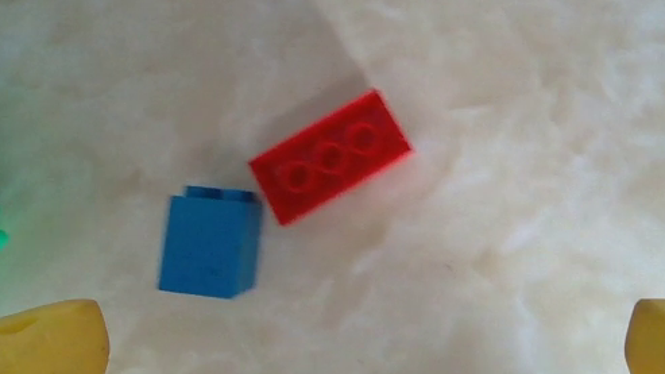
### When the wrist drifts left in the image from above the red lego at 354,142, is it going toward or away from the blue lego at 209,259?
toward

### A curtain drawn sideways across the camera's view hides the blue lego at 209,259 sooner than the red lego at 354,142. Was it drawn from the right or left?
left

